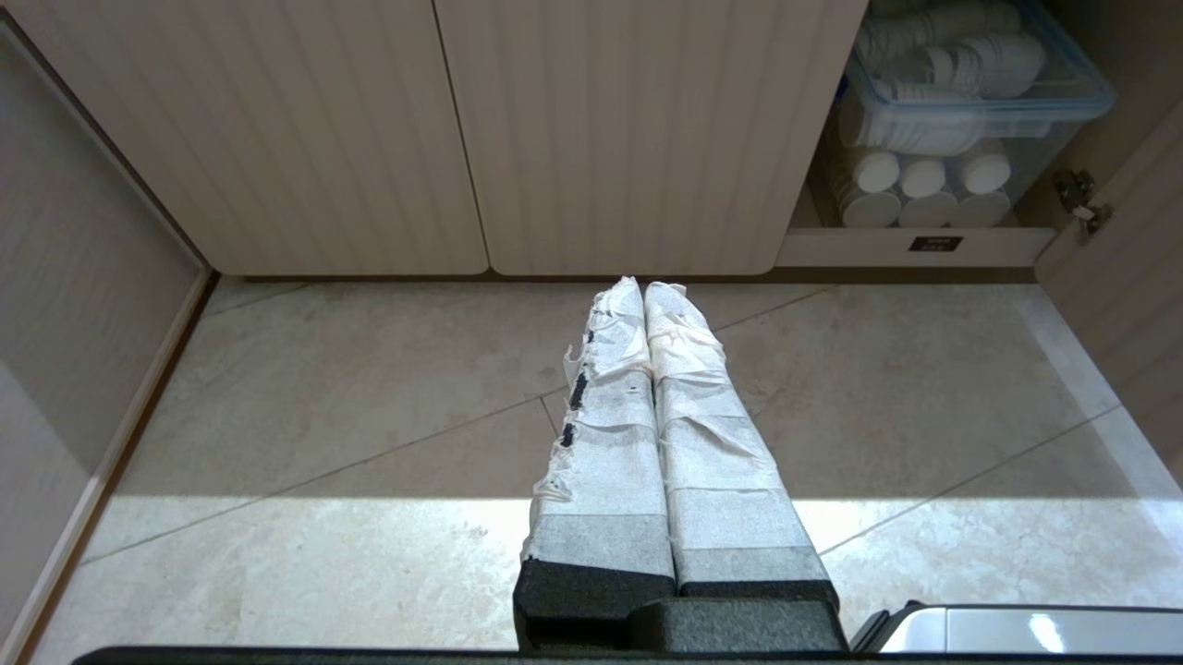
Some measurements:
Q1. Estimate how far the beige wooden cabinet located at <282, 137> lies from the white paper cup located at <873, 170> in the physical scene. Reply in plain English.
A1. Straight-line distance, the white paper cup located at <873, 170> to the beige wooden cabinet located at <282, 137>: 77.5 cm.

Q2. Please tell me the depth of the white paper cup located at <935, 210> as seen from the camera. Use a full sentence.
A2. The camera is separated from the white paper cup located at <935, 210> by 89.1 cm.

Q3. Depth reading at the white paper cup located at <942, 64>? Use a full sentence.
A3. From where the picture was taken, the white paper cup located at <942, 64> is about 80.7 cm away.

